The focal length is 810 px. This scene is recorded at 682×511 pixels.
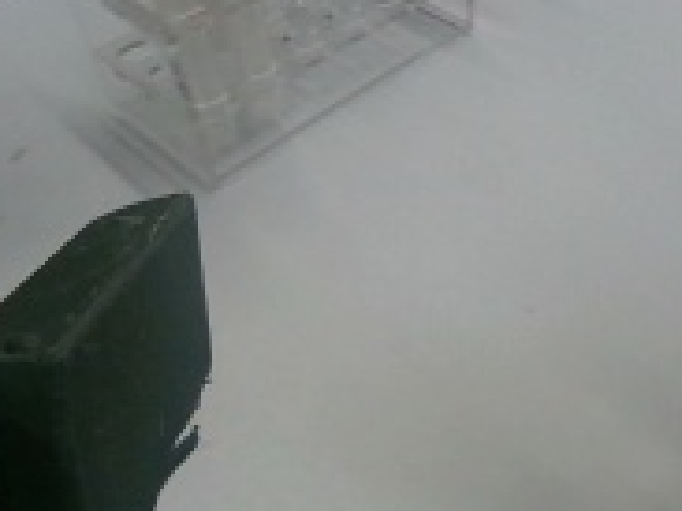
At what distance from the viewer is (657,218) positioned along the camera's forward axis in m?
0.29

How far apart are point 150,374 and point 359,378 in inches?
7.07

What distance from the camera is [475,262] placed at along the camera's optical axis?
0.946 feet

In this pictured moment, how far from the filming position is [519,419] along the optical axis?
242 mm

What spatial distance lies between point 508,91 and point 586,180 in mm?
66

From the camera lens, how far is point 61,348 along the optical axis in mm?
71

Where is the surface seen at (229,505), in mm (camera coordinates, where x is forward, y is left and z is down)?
(239, 31, 72)

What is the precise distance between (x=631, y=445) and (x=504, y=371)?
46mm

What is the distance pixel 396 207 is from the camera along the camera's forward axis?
0.31m

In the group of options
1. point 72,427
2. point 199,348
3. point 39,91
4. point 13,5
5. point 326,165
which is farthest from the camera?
point 13,5

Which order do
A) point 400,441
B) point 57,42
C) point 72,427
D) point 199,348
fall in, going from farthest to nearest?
point 57,42 > point 400,441 > point 199,348 > point 72,427

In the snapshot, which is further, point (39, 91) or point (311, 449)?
point (39, 91)

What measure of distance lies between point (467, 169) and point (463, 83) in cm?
5.9

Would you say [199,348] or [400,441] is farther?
[400,441]

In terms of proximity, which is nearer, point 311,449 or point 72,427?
point 72,427

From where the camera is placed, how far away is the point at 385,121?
34.9 centimetres

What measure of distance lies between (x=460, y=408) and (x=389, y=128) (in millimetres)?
142

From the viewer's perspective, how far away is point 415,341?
0.880ft

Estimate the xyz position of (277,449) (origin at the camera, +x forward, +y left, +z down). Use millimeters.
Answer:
(249, 18, 58)

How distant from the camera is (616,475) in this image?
0.739ft

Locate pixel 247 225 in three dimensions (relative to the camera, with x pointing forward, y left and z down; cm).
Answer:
(31.8, 3.4, -1.1)

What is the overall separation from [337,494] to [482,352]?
65 millimetres

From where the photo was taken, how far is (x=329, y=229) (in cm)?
31.0
